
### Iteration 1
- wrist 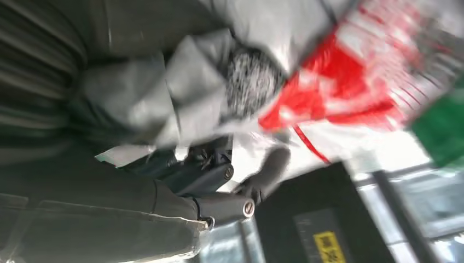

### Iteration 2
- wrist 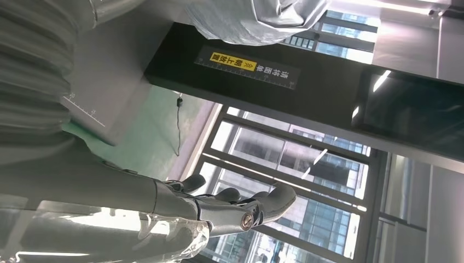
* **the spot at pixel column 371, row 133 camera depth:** 0.332 m.
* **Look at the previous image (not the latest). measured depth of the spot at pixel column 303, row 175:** 0.288 m.
